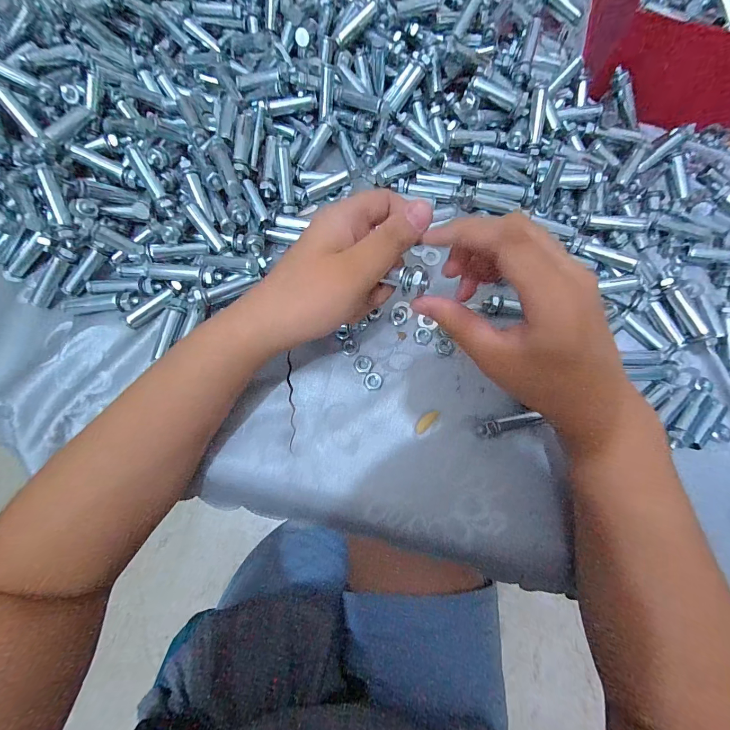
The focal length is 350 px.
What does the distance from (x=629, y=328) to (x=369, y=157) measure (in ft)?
0.841

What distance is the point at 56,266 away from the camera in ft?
0.849

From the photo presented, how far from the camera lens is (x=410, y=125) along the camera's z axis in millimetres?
304

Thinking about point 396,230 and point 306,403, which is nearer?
point 396,230

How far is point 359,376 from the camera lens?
0.855 ft

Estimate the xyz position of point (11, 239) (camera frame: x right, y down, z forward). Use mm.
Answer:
(-269, -95, 263)

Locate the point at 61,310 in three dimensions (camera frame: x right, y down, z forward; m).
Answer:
(-0.234, -0.042, 0.266)

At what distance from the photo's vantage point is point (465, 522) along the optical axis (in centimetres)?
23.8

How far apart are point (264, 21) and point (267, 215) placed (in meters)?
0.210

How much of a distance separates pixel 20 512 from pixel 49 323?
144 millimetres

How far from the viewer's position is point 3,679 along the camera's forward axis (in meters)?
0.162

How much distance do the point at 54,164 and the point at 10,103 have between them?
5.8 centimetres

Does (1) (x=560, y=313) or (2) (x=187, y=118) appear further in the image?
(2) (x=187, y=118)

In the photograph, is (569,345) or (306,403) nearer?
(569,345)

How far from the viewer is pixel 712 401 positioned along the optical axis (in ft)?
0.839

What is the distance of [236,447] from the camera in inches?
9.65

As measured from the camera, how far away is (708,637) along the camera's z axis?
0.183m

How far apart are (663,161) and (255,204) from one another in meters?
0.363

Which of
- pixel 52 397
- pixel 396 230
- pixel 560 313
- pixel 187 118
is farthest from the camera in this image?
pixel 187 118

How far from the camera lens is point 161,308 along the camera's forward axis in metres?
0.265

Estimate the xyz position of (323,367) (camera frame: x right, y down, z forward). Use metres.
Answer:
(-0.031, 0.002, 0.262)

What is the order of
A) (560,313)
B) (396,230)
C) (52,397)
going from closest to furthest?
(560,313) → (396,230) → (52,397)

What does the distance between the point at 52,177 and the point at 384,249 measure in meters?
0.258
